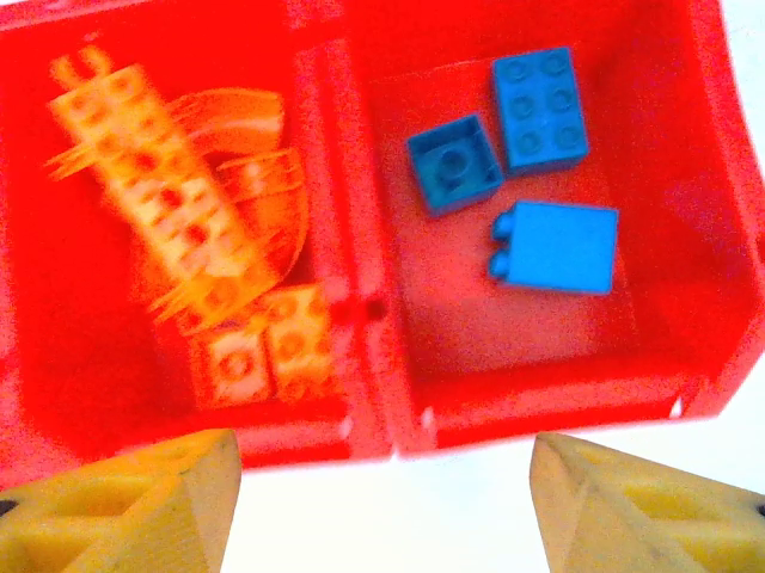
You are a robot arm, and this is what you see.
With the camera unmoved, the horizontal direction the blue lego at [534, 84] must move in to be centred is left.
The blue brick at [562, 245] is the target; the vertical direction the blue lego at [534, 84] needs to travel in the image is down.
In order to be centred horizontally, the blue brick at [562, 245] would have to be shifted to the left.
